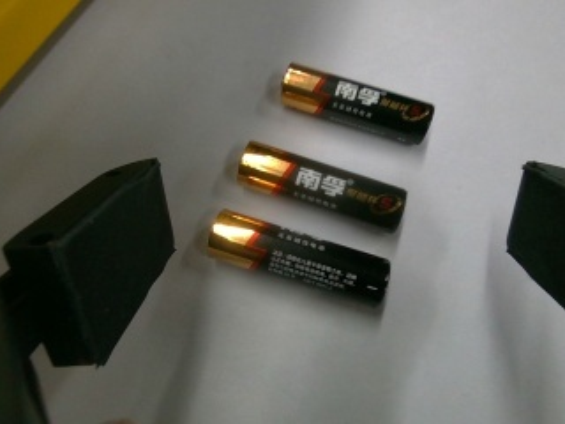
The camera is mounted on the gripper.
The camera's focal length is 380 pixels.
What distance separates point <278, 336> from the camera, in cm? Approximately 10.5cm.
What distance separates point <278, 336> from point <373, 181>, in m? My estimate is 0.051m.
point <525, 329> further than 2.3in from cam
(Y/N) Y.
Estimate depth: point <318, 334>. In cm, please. It's about 10.5cm away.
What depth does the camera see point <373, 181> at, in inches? I'd estimate 4.3in.
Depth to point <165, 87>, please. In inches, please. Its depth is about 5.3in.
